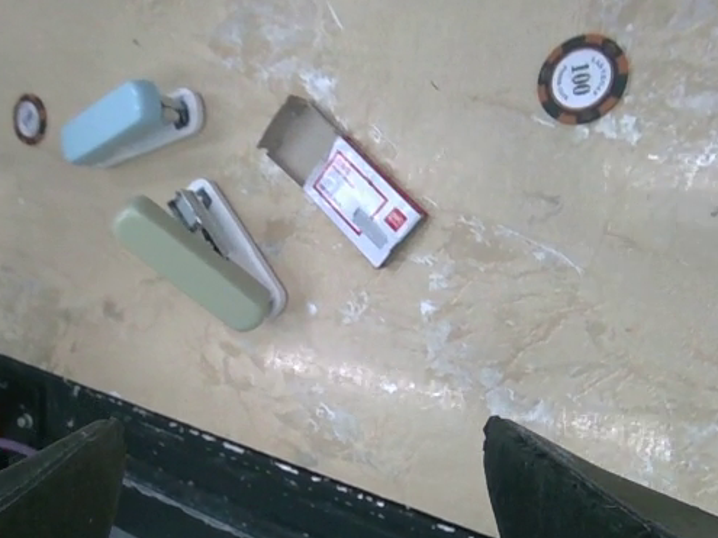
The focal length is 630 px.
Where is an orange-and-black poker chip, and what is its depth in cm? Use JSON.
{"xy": [585, 70], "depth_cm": 29.2}
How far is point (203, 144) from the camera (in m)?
0.42
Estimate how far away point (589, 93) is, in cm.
29.4
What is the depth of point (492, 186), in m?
0.33
